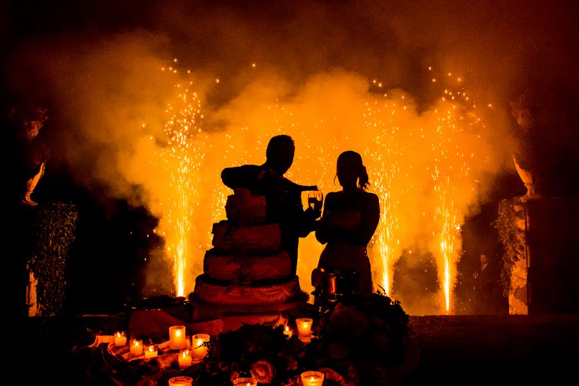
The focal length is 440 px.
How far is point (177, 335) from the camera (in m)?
3.09
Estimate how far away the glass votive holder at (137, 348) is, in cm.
302.3
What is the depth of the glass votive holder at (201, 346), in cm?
300.2
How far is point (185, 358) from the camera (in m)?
2.85
